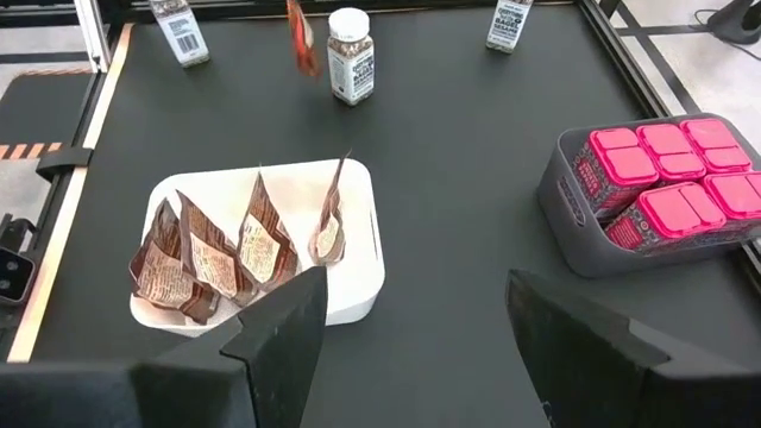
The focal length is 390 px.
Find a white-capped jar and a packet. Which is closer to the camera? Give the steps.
White-capped jar: pixel (350, 42), depth: about 42.9 cm
Packet: pixel (168, 287), depth: about 28.8 cm
Comparison: 28.8 < 42.9
Answer: packet
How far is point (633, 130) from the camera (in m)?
0.39
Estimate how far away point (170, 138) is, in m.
0.47
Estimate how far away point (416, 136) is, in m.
0.48
